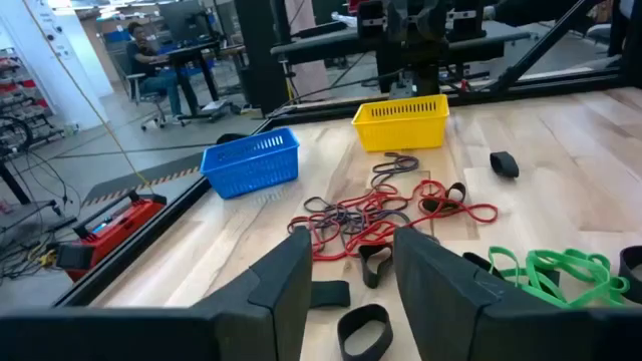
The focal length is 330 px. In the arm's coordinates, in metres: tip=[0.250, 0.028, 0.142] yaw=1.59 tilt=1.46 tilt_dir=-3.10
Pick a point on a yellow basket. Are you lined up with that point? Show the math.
Yellow basket: pixel (397, 124)
Going straight down, the gripper lands: below the picture
Error right in the picture ≈ 0.088 m
Error up in the picture ≈ 0.408 m
Picture right, in the arm's axes = (cos(yaw), sin(yaw)) = (cos(1.59), sin(1.59)) = (-0.019, 1.000)
Picture up, in the arm's axes = (-sin(yaw), cos(yaw)) = (-1.000, -0.019)
Move = error right * picture right + error up * picture up = 0.088 * (-0.019, 1.000) + 0.408 * (-1.000, -0.019) = (-0.410, 0.080) m
Goal = tip + move = (0.250, 0.028) + (-0.410, 0.080) = (-0.160, 0.108) m
Length of the move = sqrt((-0.410)^2 + 0.080^2) = 0.418 m
Lined up (within 0.02 m)? 0.418 >= 0.02, so no
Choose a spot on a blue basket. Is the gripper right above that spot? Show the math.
Blue basket: pixel (251, 163)
Going straight down, the gripper lands: below the picture
Error right in the picture ≈ -0.139 m
Error up in the picture ≈ 0.354 m
Picture right, in the arm's axes = (cos(yaw), sin(yaw)) = (cos(1.59), sin(1.59)) = (-0.019, 1.000)
Picture up, in the arm's axes = (-sin(yaw), cos(yaw)) = (-1.000, -0.019)
Move = error right * picture right + error up * picture up = -0.139 * (-0.019, 1.000) + 0.354 * (-1.000, -0.019) = (-0.351, -0.146) m
Goal = tip + move = (0.250, 0.028) + (-0.351, -0.146) = (-0.101, -0.118) m
Length of the move = sqrt((-0.351)^2 + (-0.146)^2) = 0.380 m
Lined up (within 0.02 m)? 0.380 >= 0.02, so no
